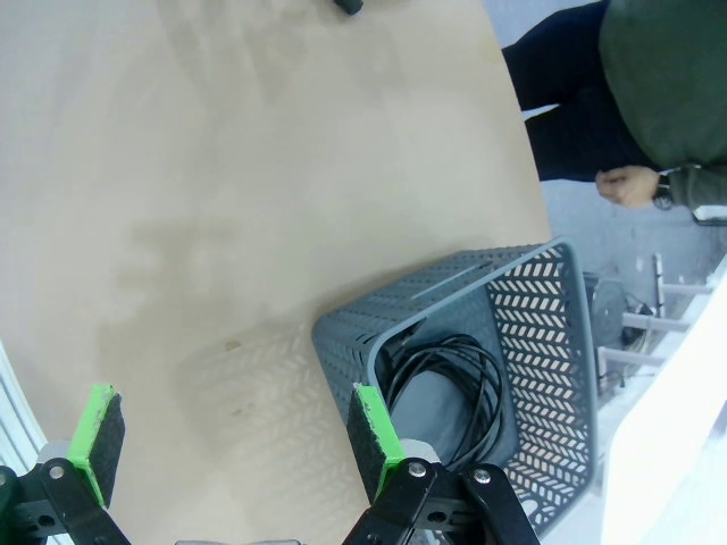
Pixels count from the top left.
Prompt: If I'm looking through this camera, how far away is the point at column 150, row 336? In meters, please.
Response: 0.320

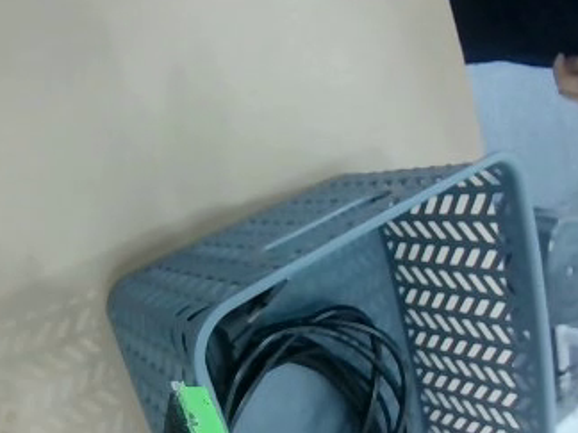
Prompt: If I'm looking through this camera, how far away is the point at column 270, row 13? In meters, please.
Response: 0.346

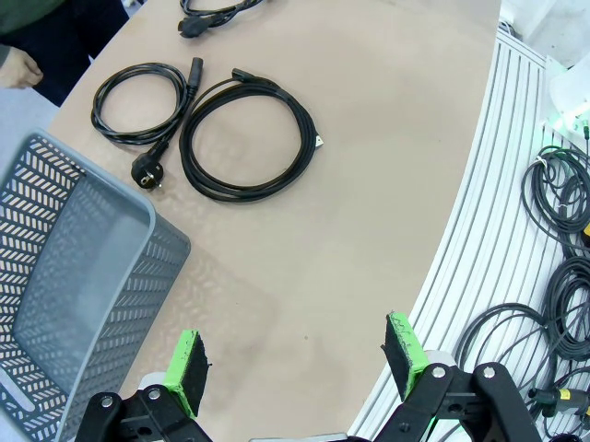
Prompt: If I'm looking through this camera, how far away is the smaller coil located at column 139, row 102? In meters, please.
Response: 0.410

